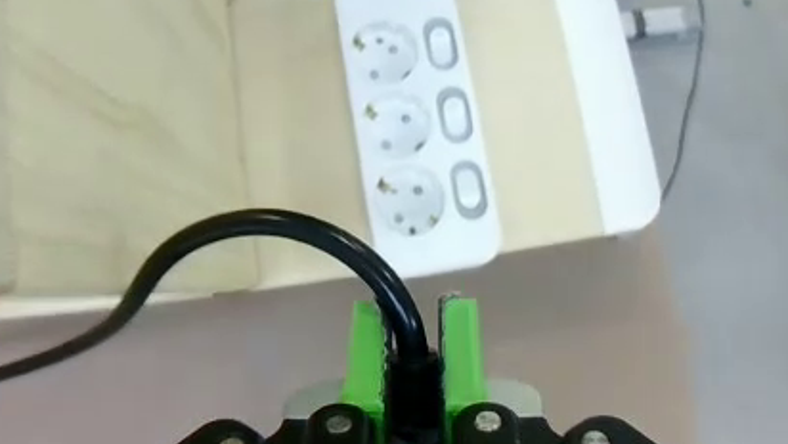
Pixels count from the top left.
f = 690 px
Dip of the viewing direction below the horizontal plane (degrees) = 85
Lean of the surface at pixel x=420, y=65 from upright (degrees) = 86
